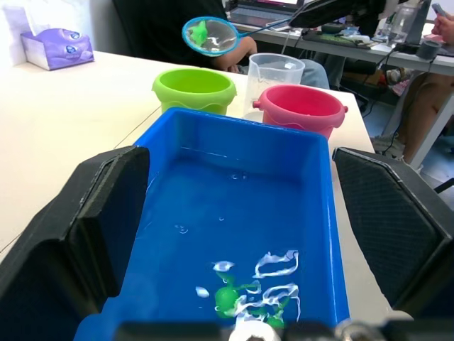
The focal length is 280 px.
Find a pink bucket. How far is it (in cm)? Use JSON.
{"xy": [296, 106], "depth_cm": 43.4}
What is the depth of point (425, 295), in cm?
6.1
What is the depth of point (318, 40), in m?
1.078
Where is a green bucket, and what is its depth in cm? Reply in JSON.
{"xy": [191, 96], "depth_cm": 34.4}
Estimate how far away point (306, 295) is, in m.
0.206
